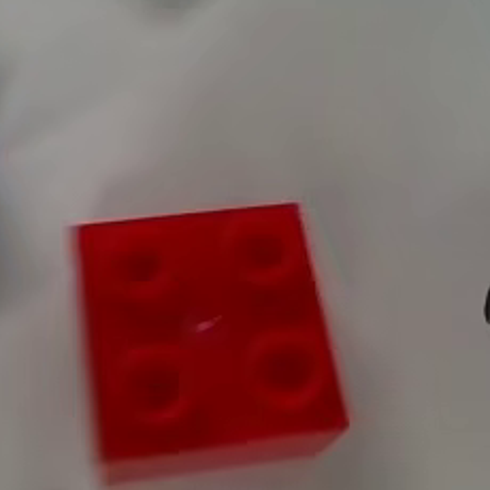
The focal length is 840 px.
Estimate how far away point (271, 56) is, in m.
0.160
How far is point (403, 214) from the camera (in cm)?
14.4
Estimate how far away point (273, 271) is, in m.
0.115
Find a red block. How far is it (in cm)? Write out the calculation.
Position in the image: (209, 335)
Endpoints: (192, 214), (223, 466)
Size in the image = sqrt((223 - 192)^2 + (466 - 214)^2) = 254 px
Real size: about 3.5 cm
Distance from the camera = focal length * real size / size in the image = 840 * 3.5 / 254 = 11.6 cm
